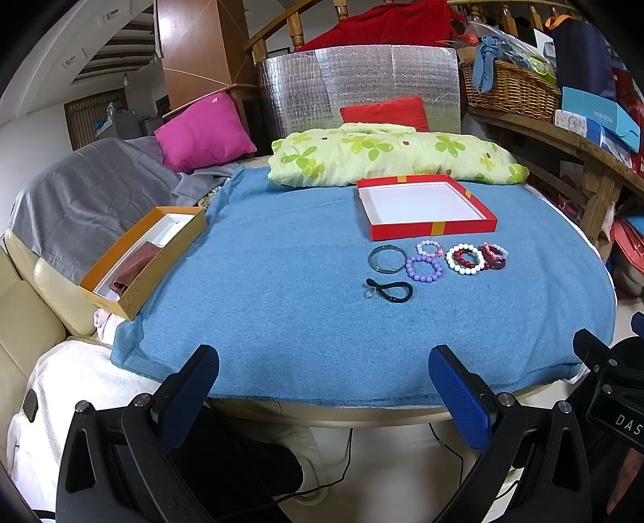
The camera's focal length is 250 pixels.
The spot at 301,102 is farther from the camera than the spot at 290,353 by 28.2 inches.
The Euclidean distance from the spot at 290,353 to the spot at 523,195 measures 30.2 inches.
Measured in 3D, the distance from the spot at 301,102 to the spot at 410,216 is 39.3 inches.
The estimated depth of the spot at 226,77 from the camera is 31.4 inches.
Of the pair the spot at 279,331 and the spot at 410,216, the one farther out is the spot at 410,216.
